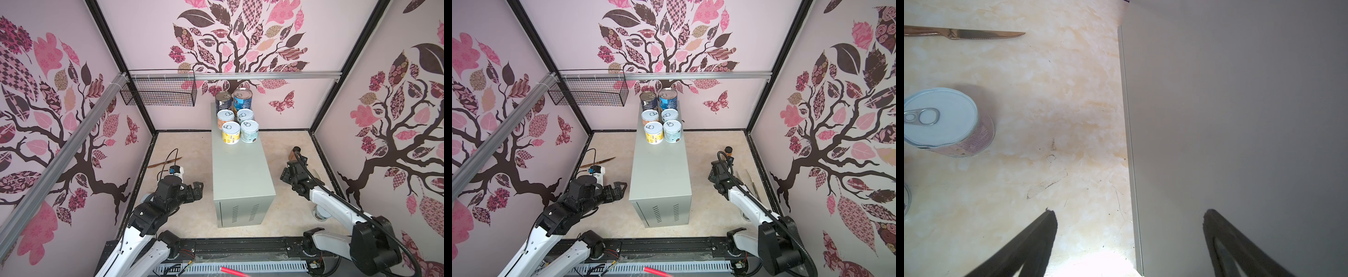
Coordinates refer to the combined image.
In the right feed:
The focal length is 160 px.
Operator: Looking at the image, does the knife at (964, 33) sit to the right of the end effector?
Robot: No.
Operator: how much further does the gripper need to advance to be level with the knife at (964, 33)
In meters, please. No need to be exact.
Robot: 0.27 m.
